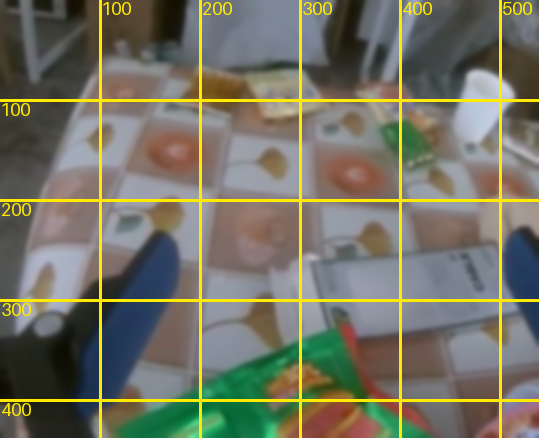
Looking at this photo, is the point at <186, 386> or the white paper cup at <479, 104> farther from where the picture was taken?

The more distant is the white paper cup at <479, 104>.

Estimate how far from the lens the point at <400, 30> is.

It's about 0.915 m away.

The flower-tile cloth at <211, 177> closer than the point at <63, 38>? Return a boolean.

true

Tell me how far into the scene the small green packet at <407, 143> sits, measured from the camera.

It's about 0.496 m away.

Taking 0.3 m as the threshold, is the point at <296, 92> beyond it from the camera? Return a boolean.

true

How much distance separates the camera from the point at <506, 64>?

1.369 m.

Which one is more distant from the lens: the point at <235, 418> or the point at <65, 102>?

The point at <65, 102> sits farther back.

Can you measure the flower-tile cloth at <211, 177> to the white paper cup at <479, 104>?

About 0.349 m.

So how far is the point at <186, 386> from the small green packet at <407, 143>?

I'd say 0.366 m.

